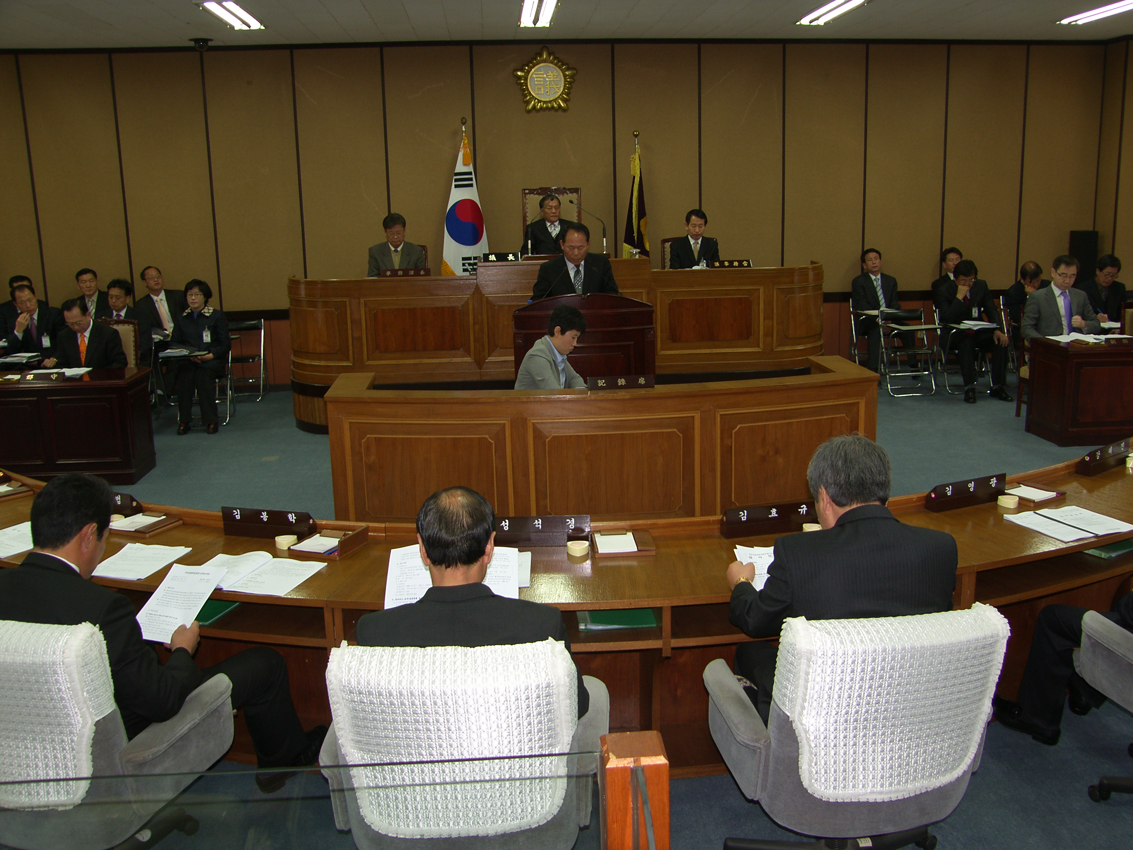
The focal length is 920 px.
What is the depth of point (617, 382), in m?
5.252
